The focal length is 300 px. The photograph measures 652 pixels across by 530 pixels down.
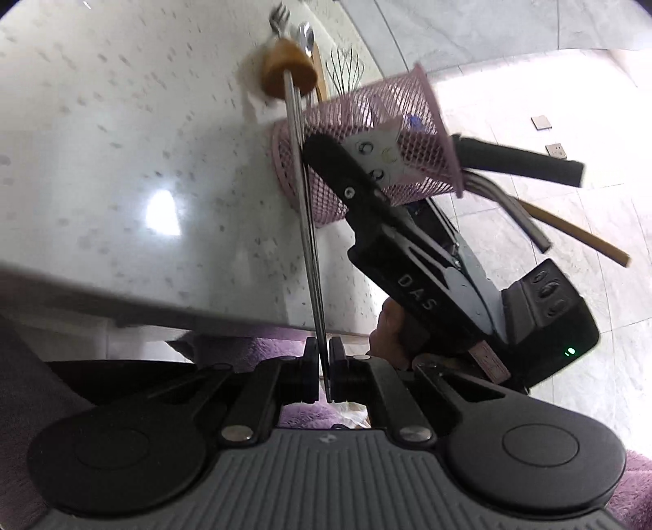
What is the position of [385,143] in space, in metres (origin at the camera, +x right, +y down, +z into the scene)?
(0.029, -0.064, 0.141)

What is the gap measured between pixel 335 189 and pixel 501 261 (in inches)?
44.82

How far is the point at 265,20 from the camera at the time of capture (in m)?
0.182

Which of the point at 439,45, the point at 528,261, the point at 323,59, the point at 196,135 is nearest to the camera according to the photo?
the point at 196,135

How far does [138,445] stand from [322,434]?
4.1 centimetres

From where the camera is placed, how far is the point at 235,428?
6.1cm

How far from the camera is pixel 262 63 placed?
0.554 feet

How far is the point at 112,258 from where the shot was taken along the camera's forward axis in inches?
2.91

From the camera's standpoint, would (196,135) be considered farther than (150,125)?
Yes

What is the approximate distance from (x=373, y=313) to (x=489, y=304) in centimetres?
12.3

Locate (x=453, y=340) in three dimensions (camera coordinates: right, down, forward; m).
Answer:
(0.063, 0.034, 0.140)

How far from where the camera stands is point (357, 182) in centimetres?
14.1

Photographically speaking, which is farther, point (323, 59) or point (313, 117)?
point (323, 59)

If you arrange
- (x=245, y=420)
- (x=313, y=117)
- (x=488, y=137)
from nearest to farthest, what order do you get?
(x=245, y=420)
(x=313, y=117)
(x=488, y=137)

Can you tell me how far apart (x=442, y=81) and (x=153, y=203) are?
5.866ft

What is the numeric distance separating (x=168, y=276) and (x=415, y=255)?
9.7cm

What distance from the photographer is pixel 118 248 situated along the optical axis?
0.076 m

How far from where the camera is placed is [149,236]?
0.088 meters

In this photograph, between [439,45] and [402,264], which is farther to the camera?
[439,45]

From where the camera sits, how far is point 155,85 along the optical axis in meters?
0.091

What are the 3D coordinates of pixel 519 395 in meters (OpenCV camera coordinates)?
(0.053, 0.034, 0.067)

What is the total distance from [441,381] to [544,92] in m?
1.748

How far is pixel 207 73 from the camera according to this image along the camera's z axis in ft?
0.391
